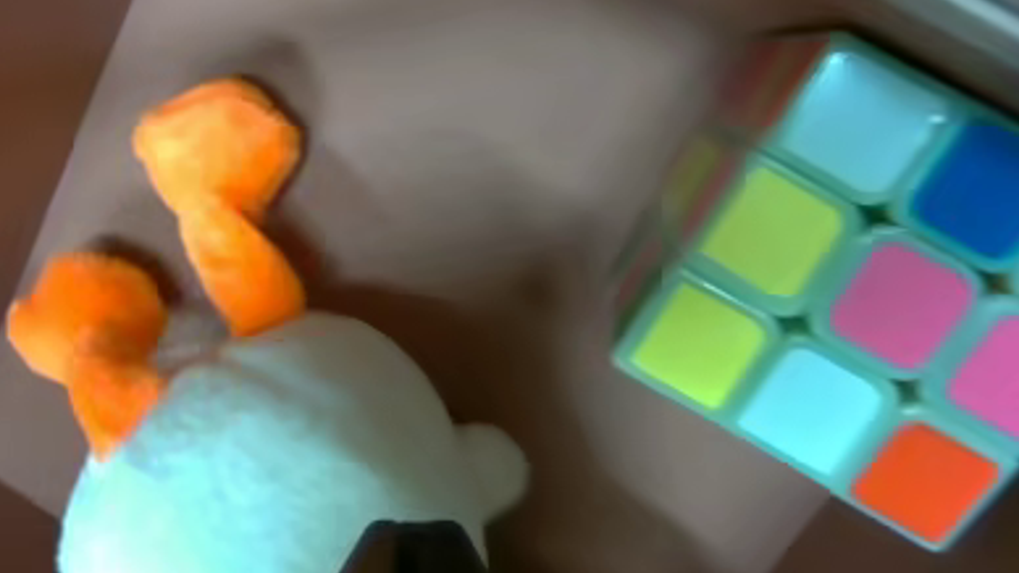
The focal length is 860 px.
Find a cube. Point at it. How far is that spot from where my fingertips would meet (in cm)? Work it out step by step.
Where the fingertips would meet: at (400, 572), depth ≈ 9.5 cm
Cube: at (896, 277), depth ≈ 11.9 cm
Forward = object depth - fingertip depth = 11.9 - 9.5 = 2.4 cm
Right of the fingertips ≈ 7.0 cm
Down from the fingertips ≈ -3.2 cm
Total distance = sqrt(forward^2 + right^2 + down^2) = sqrt(2.4^2 + 7.0^2 + (-3.2)^2) = 8.1 cm
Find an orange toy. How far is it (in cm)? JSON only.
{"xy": [214, 140], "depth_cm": 17.8}
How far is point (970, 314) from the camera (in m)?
0.118
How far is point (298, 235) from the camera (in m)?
0.195
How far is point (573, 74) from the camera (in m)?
0.176
